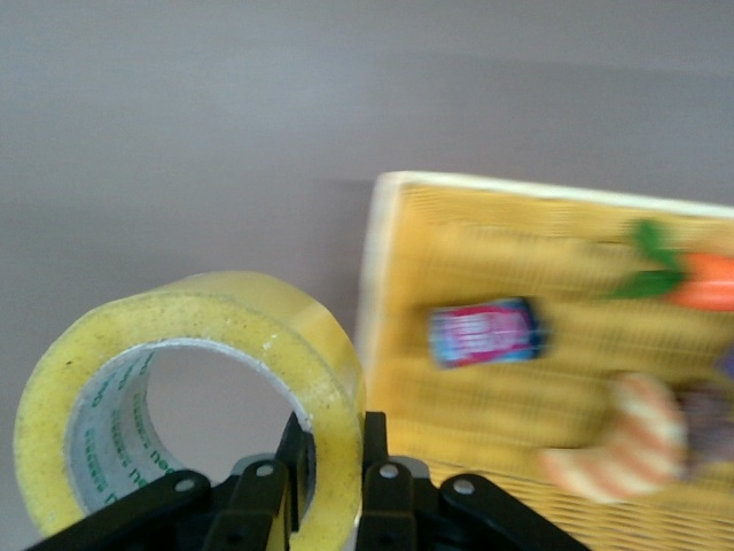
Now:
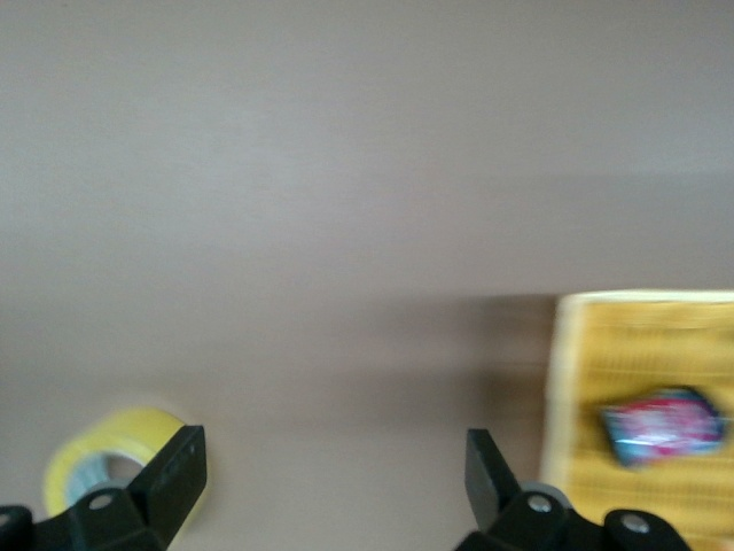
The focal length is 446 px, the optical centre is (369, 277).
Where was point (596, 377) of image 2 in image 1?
[440, 279]
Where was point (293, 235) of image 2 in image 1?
[147, 93]
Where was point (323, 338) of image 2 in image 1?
[175, 206]
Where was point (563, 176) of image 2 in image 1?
[433, 53]
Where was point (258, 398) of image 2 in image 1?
[112, 260]
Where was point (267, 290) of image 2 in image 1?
[122, 150]
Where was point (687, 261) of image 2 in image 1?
[556, 166]
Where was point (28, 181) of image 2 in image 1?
out of view
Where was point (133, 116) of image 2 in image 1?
out of view
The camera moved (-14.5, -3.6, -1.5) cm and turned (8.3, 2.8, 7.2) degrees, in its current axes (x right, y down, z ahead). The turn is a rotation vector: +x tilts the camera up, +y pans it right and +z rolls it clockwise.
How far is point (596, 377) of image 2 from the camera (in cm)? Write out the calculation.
Match in image 1: (440, 279)
Lens distortion: small
Without the rotation = (440, 279) rotated by (-8.3, -2.8, -7.2) degrees = (422, 336)
Parallax in x = 422 − 596 = -174 px
Pixels from centre = 422 − 369 = 53 px
Depth = (focal length × move right − pixels from centre × move ahead) ÷ parallax = (446 × (-14.5) − 53 × (-1.5)) ÷ (-174) = (-6467 − (-79.5)) ÷ (-174) = -6387.5 ÷ (-174) = 36.7 cm
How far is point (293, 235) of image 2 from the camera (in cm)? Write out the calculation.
Match in image 1: (147, 93)
Lens distortion: small
Without the rotation = (147, 93) rotated by (-8.3, -2.8, -7.2) degrees = (112, 190)
Parallax in x = 112 − 293 = -181 px
Pixels from centre = 112 − 369 = -257 px
Depth = (focal length × move right − pixels from centre × move ahead) ÷ parallax = (446 × (-14.5) − (-257) × (-1.5)) ÷ (-181) = (-6467 − 385.5) ÷ (-181) = -6852.5 ÷ (-181) = 37.9 cm
